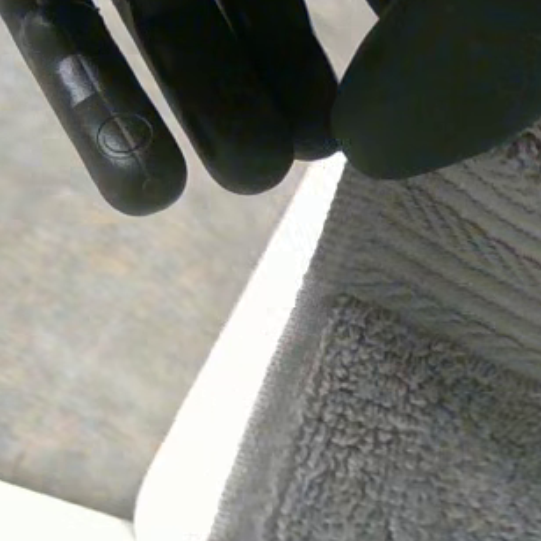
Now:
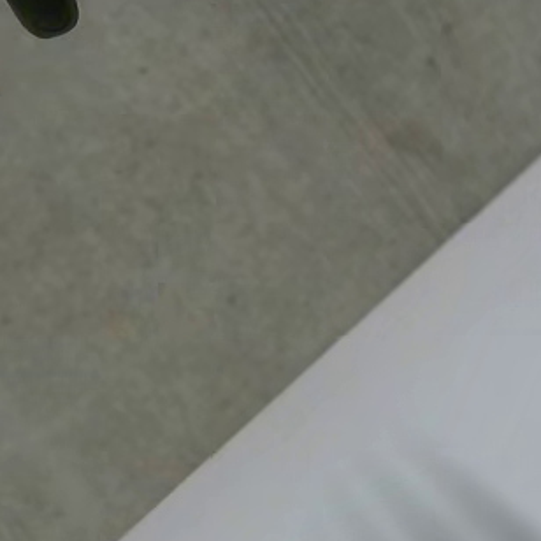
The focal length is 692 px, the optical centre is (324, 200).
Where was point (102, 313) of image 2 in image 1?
[100, 248]
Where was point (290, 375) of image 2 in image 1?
[265, 241]
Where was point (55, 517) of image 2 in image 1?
[128, 409]
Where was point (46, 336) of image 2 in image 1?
[64, 282]
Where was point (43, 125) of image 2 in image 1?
out of view
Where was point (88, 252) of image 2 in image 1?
[69, 205]
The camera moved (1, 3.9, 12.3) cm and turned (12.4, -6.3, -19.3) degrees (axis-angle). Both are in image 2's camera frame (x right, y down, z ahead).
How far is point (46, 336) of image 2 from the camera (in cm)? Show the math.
In image 1: (64, 282)
Lens distortion: small
Corrected for the turn = (64, 282) rotated by (-12.4, 6.3, 19.3) degrees = (102, 351)
Disparity in x = 102 - 46 = 56 px
Pixels from centre = 102 - 324 = -222 px
Depth = (focal length * move right - pixels from centre * move ahead) / disparity = (692 * 1 - (-222) * 12.3) / 56 = (692 - (-2730.6)) / 56 = 3422.6 / 56 = 61.1 cm
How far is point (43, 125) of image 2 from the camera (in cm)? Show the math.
In image 1: out of view, so can't triangulate
Depth: about 60.8 cm
